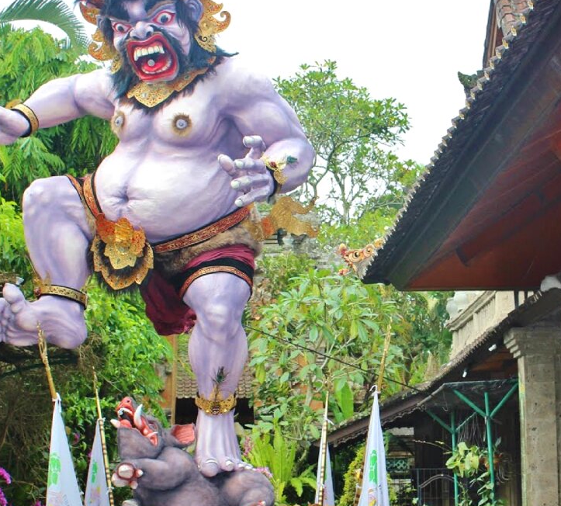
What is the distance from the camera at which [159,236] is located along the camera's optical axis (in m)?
6.22

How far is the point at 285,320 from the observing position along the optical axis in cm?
1605

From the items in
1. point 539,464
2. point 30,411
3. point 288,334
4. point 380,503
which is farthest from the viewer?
point 288,334

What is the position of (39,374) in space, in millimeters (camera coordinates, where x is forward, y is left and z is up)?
(11085, 2295, -1158)

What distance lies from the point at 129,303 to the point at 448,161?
7.17m

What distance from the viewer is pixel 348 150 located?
1056 inches

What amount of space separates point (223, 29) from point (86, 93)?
0.87m

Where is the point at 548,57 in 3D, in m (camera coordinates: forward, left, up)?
(5.24, -1.19, 0.87)

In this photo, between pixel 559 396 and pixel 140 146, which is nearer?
pixel 140 146

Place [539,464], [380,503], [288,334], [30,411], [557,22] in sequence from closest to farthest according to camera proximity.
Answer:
[557,22], [380,503], [539,464], [30,411], [288,334]

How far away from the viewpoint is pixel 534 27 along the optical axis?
508cm

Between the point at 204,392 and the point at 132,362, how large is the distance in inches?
267

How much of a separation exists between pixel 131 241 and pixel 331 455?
41.3 ft

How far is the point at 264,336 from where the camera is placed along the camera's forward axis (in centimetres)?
1580

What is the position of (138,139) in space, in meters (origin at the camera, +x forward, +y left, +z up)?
(6.30, 0.77, 0.61)

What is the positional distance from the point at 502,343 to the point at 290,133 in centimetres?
498

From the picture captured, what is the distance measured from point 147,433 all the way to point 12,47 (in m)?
10.1

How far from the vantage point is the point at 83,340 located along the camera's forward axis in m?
6.26

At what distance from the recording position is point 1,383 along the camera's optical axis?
11.1 m

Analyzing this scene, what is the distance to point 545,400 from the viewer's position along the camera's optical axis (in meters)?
9.63

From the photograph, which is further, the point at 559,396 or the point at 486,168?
the point at 559,396

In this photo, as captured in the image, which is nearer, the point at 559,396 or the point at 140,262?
the point at 140,262

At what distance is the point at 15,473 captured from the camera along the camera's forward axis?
1180 cm
